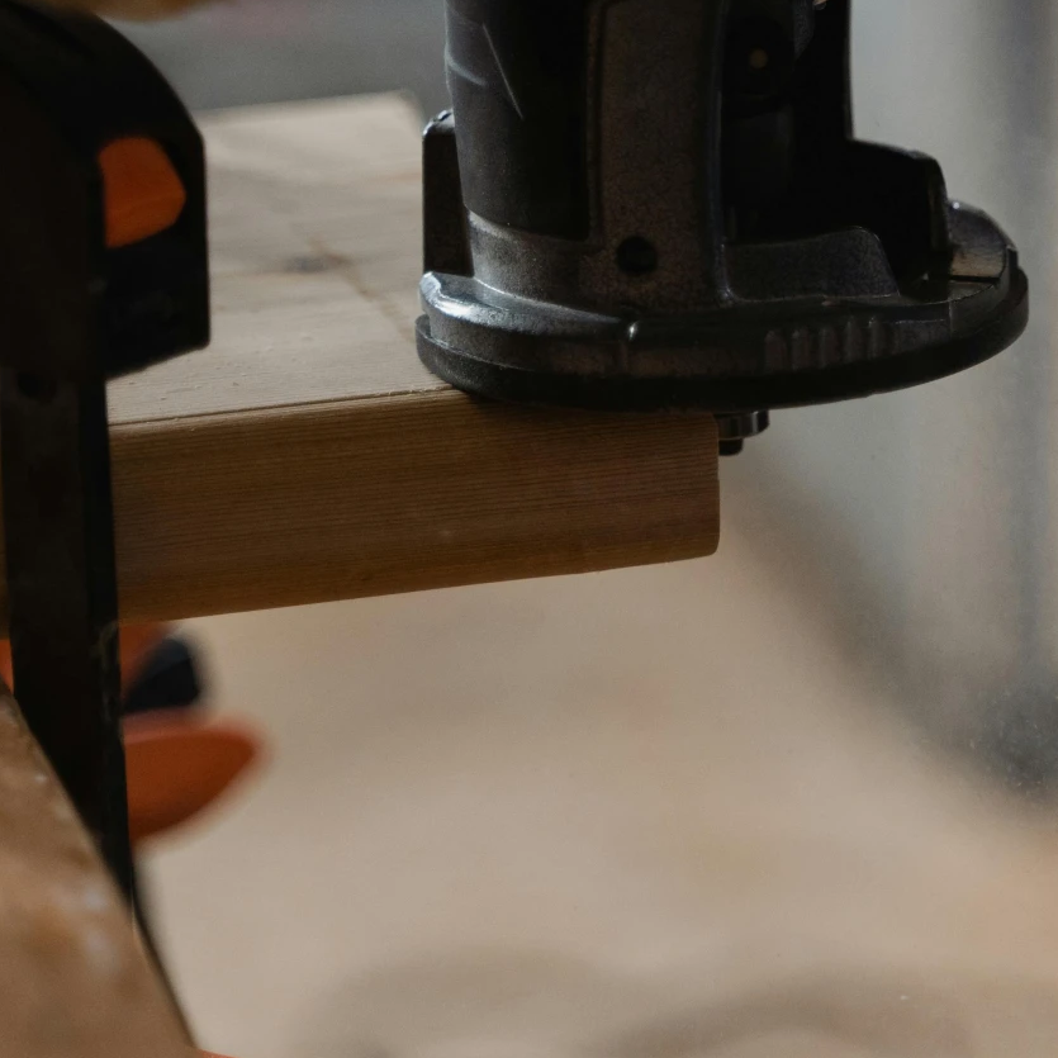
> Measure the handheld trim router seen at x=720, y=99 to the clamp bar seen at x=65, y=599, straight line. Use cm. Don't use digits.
Thirteen centimetres.
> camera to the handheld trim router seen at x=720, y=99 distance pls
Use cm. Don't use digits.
Fifty-five centimetres.
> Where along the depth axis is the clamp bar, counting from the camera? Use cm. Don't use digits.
Fifty-four centimetres.
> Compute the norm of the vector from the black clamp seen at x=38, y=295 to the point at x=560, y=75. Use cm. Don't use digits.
Nine centimetres.
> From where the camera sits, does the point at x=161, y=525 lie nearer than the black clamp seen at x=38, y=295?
No.
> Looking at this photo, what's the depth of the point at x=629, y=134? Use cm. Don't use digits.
Fifty-five centimetres.
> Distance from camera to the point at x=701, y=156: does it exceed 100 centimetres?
No.
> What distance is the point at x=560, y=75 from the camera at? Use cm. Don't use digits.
Fifty-four centimetres.
